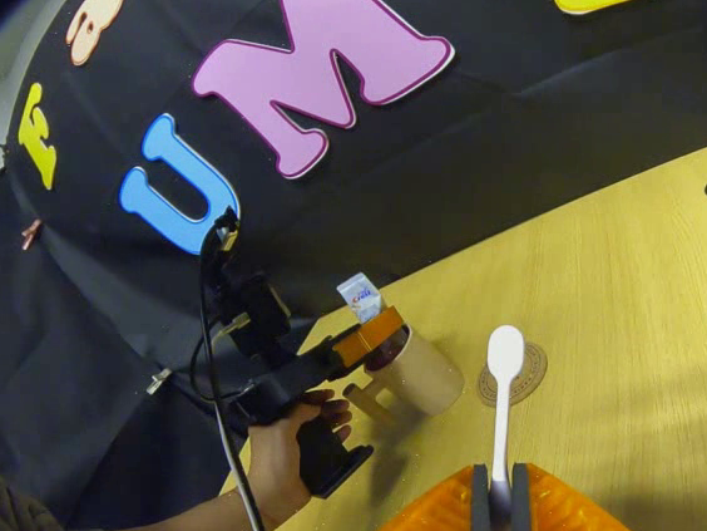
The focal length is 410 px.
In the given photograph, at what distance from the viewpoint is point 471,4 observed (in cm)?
41.0

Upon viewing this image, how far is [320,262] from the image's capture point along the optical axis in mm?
854

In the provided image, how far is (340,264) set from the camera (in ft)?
2.762

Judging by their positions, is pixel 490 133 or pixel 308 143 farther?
pixel 308 143

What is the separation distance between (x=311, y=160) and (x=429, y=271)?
33.7cm

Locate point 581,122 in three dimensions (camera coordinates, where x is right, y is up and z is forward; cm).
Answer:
(30.5, 24.4, 47.5)

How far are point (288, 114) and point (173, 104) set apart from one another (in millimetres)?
256

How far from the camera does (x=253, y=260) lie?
90.0 centimetres

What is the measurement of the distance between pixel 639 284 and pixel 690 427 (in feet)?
0.669

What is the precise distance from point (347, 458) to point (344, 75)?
1.814 ft

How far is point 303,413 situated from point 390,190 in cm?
45.7

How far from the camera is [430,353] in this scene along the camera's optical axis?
42.6 centimetres

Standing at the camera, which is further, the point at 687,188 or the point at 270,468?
the point at 687,188

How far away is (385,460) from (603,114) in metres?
0.602

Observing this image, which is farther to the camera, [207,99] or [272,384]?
[207,99]

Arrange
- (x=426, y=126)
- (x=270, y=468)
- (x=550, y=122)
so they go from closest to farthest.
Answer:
(x=270, y=468) → (x=550, y=122) → (x=426, y=126)

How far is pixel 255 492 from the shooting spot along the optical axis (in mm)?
284

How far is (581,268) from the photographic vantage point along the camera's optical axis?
442 millimetres

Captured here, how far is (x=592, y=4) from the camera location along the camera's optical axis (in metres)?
0.344

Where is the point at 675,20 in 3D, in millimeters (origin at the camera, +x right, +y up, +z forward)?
(364, 386, 301)

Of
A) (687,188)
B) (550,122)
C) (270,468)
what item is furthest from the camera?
(550,122)

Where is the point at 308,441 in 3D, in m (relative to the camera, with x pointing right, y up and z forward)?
(-0.049, -0.170, 0.323)

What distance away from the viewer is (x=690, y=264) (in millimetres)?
304
